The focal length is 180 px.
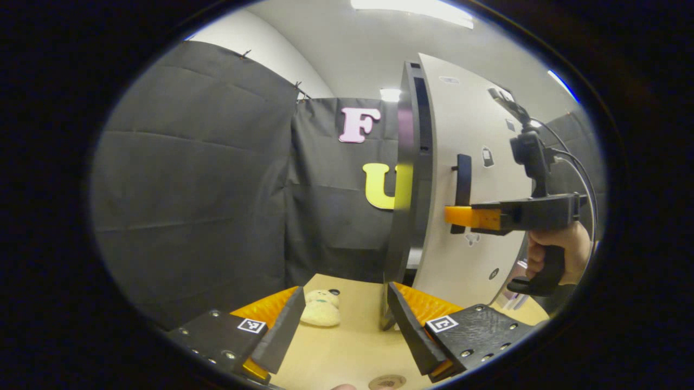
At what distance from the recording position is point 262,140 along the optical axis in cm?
84.1

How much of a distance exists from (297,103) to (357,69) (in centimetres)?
197.7

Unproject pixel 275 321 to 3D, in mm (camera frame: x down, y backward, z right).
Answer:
(89, -76, -45)

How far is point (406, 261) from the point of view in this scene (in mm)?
388

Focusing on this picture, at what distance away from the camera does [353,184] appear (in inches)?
42.24

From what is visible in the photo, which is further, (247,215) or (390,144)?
(390,144)

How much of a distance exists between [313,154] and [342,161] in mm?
199

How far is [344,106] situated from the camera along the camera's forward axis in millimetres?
1171

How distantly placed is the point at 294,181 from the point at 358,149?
0.491 m

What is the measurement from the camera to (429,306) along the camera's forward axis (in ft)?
0.292

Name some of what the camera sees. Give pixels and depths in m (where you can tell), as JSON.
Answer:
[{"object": "small cream soft toy", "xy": [321, 309], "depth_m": 0.502}, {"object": "white cabinet door", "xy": [477, 141]}, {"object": "wooden table", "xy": [347, 346]}, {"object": "black upright handle", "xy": [464, 179]}, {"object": "round brown coaster", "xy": [387, 382]}]

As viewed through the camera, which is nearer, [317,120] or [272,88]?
[272,88]

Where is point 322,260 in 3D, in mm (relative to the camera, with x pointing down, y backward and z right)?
(470, -1060, -152)

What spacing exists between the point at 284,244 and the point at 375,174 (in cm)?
78.3

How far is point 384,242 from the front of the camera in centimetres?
101.5

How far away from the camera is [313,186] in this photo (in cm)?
104.7

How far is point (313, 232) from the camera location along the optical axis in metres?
1.056
